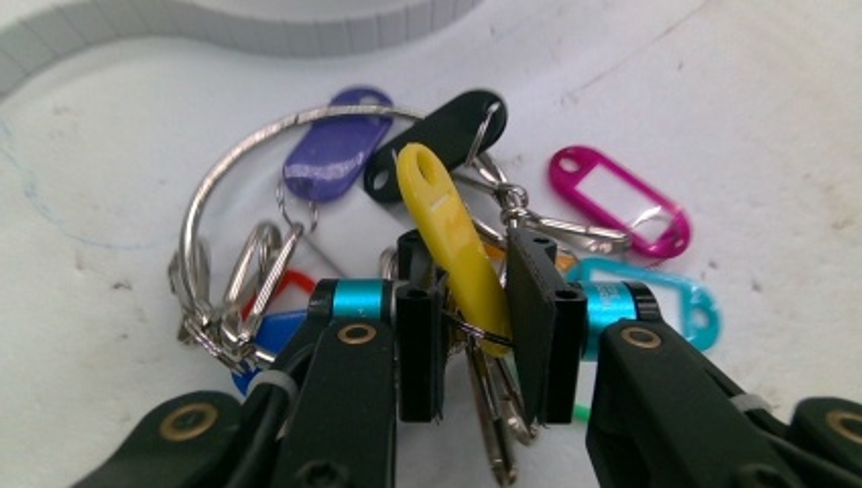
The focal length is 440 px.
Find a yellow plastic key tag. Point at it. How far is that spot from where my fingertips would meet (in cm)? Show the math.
Where the fingertips would meet: at (468, 273), depth ≈ 11.4 cm
Yellow plastic key tag: at (486, 301), depth ≈ 9.2 cm
Ahead = object depth - fingertip depth = 9.2 - 11.4 = -2.2 cm
Right of the fingertips ≈ 0.2 cm
Down from the fingertips ≈ 0.5 cm
Distance = √(ahead² + right² + down²) = √((-2.2)² + 0.2² + 0.5²) = 2.3 cm
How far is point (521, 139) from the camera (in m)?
0.146
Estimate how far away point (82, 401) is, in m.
0.112
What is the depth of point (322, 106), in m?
0.141
